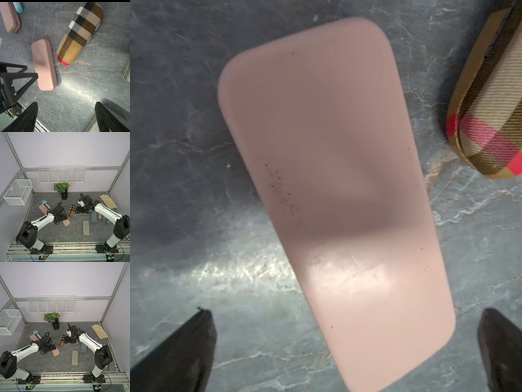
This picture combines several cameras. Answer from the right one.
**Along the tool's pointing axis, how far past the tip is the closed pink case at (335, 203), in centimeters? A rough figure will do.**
3 centimeters

